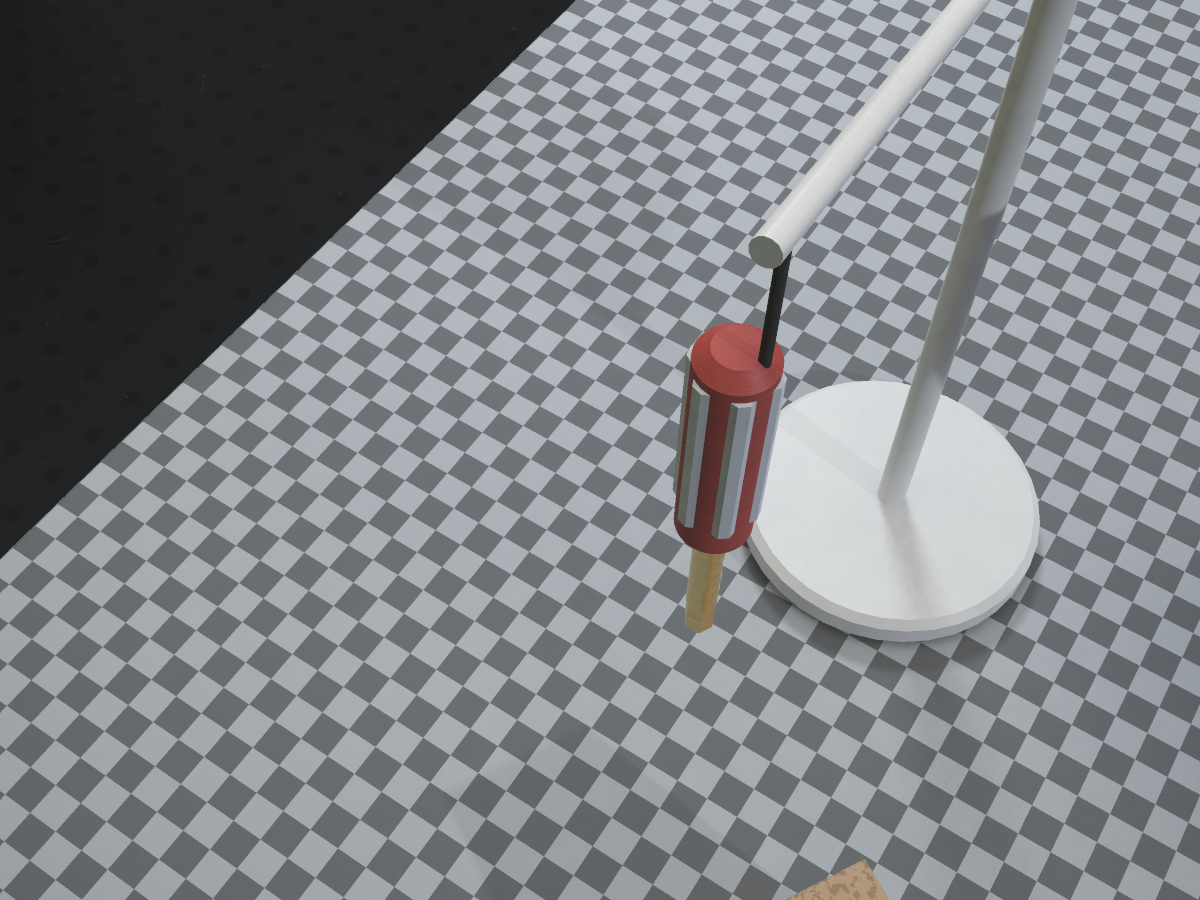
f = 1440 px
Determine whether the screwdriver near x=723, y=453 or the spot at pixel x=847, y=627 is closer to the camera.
the screwdriver near x=723, y=453
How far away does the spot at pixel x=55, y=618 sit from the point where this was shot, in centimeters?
52.1 cm
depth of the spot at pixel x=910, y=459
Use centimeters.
51.2 cm
